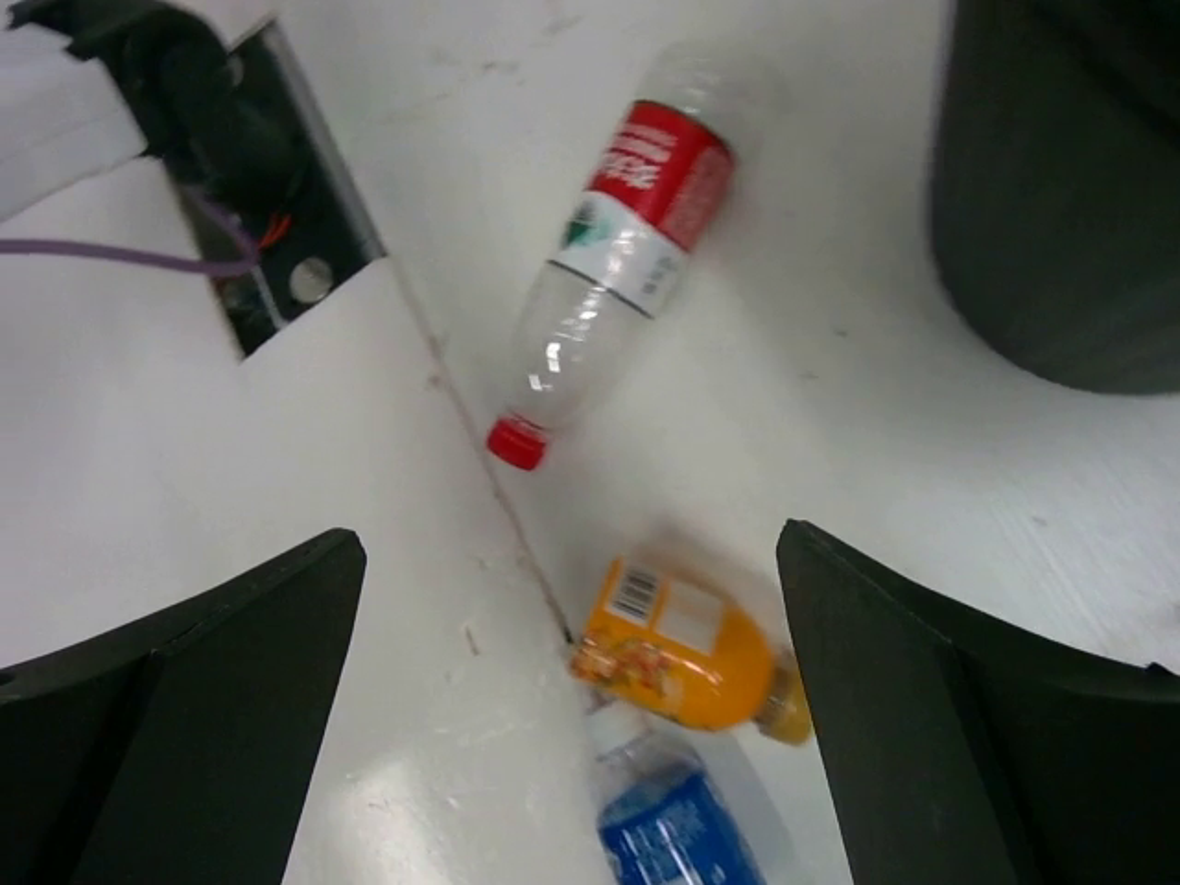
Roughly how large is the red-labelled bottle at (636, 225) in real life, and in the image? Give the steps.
Real span ≈ 26.1 cm
Edge pixels: (506, 459), (736, 47)
Span in the image = √((736 - 506)² + (459 - 47)²) = 472 px
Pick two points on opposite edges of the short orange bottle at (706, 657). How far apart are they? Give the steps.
Real span ≈ 6.1 cm
Edge pixels: (678, 723), (731, 601)
Span in the image = √((731 - 678)² + (723 - 601)²) = 133 px
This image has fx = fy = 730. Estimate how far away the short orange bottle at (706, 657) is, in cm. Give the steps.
Depth = focal length × real span / span in the image = 730 × 6.1 / 133 = 33.5 cm
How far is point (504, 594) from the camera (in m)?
0.419
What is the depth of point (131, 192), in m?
0.528
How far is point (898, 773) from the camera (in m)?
0.092
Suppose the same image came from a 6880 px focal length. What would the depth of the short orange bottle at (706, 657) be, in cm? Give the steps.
Depth = focal length × real span / span in the image = 6880 × 6.1 / 133 = 315.5 cm
